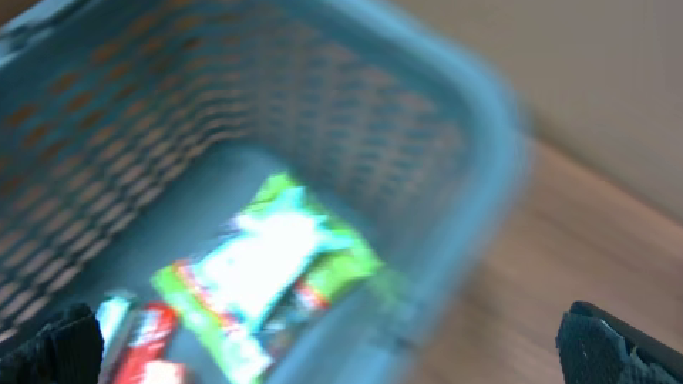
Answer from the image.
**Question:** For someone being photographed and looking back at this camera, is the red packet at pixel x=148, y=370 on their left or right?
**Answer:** Right

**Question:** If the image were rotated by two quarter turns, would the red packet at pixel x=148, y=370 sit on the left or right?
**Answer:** Right

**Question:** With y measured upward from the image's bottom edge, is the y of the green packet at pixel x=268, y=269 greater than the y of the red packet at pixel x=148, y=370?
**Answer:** Yes

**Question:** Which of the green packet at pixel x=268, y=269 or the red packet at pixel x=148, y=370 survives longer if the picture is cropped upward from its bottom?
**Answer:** The green packet

